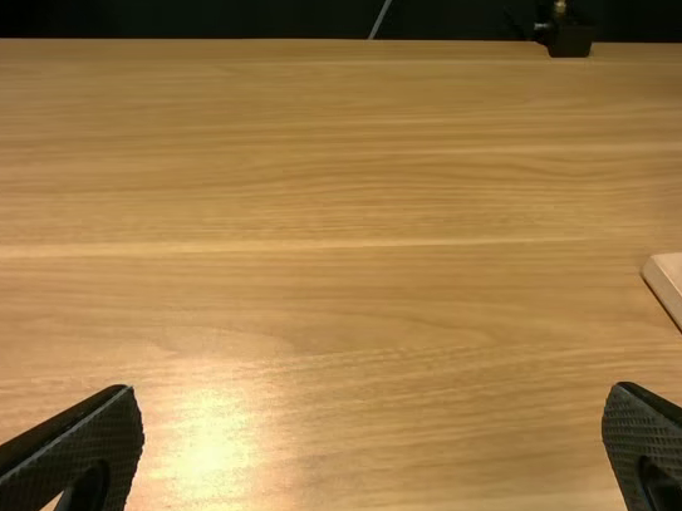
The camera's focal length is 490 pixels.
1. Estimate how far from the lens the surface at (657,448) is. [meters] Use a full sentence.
In this image, the depth of the surface at (657,448) is roughly 0.066 m.
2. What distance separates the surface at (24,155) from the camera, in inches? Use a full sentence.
From where the picture was taken, the surface at (24,155) is about 15.3 in away.
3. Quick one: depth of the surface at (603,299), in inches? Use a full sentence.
In camera coordinates, the surface at (603,299) has a depth of 10.9 in.
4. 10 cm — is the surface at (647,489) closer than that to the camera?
Yes.
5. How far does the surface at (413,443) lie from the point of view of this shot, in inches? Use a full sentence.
In camera coordinates, the surface at (413,443) has a depth of 8.6 in.
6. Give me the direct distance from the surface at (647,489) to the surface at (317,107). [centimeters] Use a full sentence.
Measured point to point, the surface at (647,489) and the surface at (317,107) are 41.8 cm apart.
